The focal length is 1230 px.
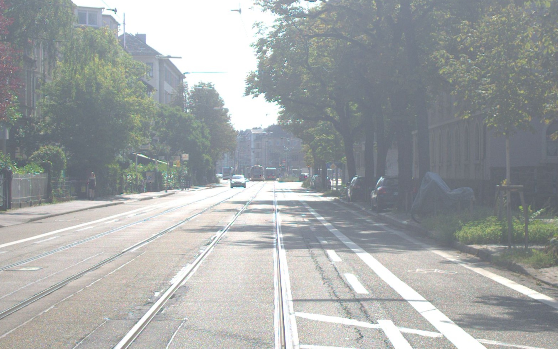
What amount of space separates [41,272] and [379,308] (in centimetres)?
703

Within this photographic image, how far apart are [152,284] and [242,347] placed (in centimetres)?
635

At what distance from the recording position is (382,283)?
17.6 metres

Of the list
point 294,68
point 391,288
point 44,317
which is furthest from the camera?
point 294,68

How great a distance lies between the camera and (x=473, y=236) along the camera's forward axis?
25.9 meters

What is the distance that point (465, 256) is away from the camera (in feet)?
78.7

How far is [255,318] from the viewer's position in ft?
43.2

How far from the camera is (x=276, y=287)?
666 inches

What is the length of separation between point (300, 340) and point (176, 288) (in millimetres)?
5473

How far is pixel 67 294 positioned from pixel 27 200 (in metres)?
37.4

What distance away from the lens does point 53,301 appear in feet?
49.7

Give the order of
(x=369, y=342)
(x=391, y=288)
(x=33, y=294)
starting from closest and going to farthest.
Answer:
(x=369, y=342)
(x=33, y=294)
(x=391, y=288)

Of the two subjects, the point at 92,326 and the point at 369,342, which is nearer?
the point at 369,342

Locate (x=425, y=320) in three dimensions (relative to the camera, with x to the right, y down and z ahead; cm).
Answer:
(153, 153, 1295)

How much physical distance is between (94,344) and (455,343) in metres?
3.30

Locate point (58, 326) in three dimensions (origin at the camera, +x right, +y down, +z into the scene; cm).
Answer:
(-223, 152, 1243)

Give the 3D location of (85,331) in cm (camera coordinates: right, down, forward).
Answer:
(-189, 153, 1204)

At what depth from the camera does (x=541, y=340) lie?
11.7 m

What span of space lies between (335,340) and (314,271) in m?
8.16

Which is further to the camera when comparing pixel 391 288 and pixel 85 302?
pixel 391 288

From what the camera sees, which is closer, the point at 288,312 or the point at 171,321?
the point at 171,321

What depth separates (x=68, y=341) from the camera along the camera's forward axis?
1129 centimetres

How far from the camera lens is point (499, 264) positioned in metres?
22.1
